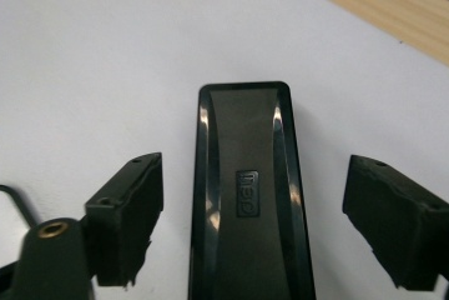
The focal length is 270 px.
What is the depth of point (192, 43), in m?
0.20
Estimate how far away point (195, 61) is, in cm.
19.1
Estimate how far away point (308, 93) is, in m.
0.17
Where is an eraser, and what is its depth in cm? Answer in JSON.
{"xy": [246, 188], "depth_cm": 12.1}
